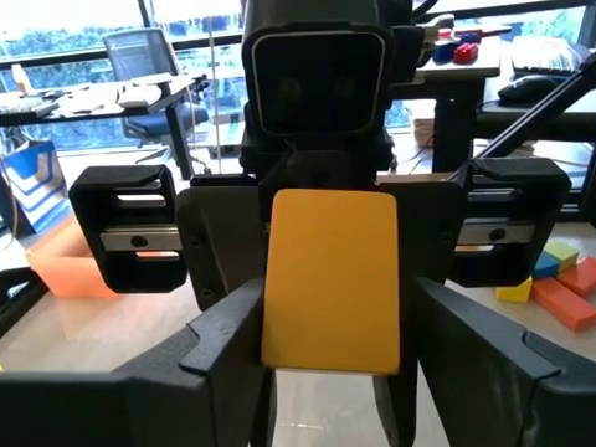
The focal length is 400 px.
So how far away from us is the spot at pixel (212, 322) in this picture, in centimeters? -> 7.7 centimeters.
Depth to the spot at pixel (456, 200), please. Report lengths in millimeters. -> 134 millimeters.
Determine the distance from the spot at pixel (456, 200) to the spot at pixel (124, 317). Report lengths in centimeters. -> 43.5 centimeters.
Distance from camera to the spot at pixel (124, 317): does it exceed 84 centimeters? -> No.
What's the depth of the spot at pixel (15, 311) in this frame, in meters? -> 0.480 meters.
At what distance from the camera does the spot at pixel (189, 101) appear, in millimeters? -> 2217 millimeters.
